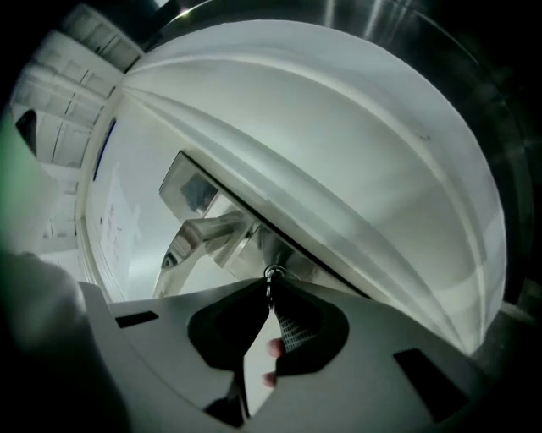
Of the surface at x=163, y=205 and the silver lever handle at x=203, y=237, the camera is farther from the surface at x=163, y=205.
For the surface at x=179, y=139 versus the surface at x=336, y=162, closer to the camera is the surface at x=336, y=162.
Comparing the surface at x=196, y=228 with the surface at x=162, y=199, the object at greater depth is the surface at x=162, y=199.
The distance between the lens and the surface at x=179, y=266 is 7.4 cm.
